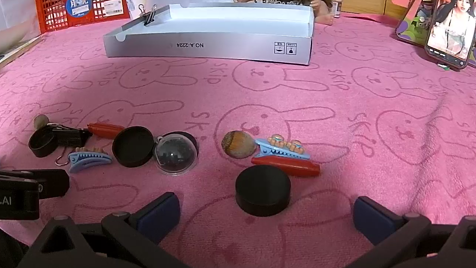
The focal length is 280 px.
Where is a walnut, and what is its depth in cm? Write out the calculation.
Pixel: (238, 144)
Edge pixels: (221, 145), (256, 145)
Apparent size = 256 - 221 = 35 px
Physical size ≈ 2.5 cm
Distance from the camera = focal length · physical size / apparent size = 280 · 2.5 / 35 = 20.0 cm
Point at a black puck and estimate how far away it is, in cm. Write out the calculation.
Pixel: (263, 190)
Edge pixels: (235, 191), (290, 191)
Apparent size = 290 - 235 = 55 px
Physical size ≈ 3.2 cm
Distance from the camera = focal length · physical size / apparent size = 280 · 3.2 / 55 = 16.3 cm
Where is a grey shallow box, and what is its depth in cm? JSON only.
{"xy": [213, 44], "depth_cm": 32.5}
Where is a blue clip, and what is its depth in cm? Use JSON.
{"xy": [275, 150], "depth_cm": 18.8}
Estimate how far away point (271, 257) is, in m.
0.133
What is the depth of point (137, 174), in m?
0.176
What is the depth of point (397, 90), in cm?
28.9
